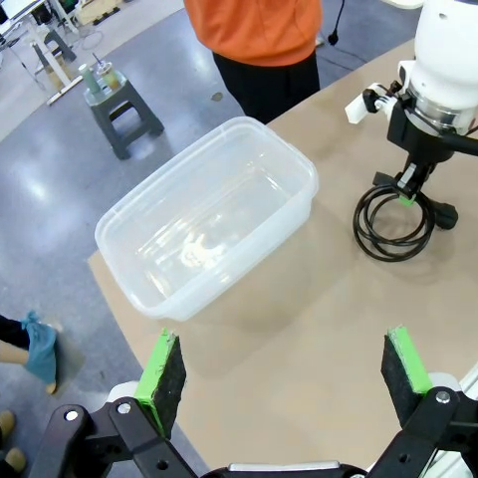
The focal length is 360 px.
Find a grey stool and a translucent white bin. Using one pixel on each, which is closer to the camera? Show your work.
Grey stool: at (109, 105), depth ≈ 167.4 cm
Translucent white bin: at (223, 203), depth ≈ 64.6 cm
Comparison: 64.6 < 167.4
Closer: translucent white bin
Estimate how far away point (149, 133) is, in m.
2.062
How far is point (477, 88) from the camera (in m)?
0.314
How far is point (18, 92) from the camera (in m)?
2.766
